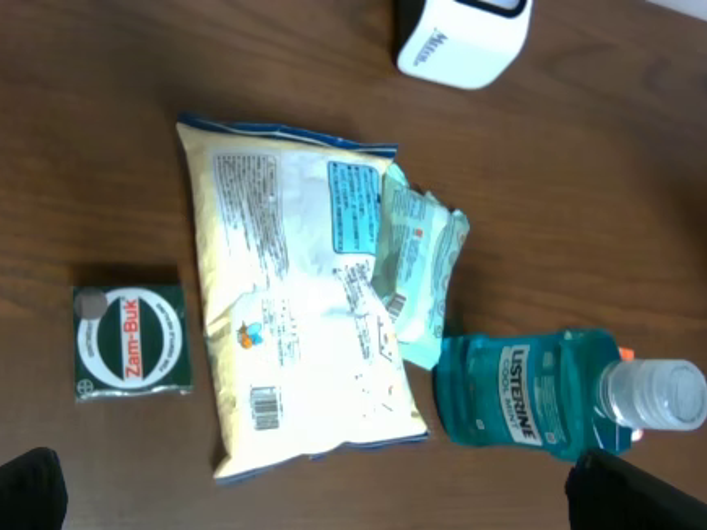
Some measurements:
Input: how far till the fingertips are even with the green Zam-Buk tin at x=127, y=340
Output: 17.8 cm
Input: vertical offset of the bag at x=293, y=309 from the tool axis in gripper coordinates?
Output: down 7.1 cm
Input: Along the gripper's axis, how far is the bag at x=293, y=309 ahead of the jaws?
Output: 20.0 cm
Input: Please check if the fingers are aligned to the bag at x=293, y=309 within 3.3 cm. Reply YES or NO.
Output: NO
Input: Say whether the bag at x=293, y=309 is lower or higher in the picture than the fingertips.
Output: higher
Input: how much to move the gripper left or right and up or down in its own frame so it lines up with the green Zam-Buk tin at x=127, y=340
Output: left 10.1 cm / down 7.9 cm
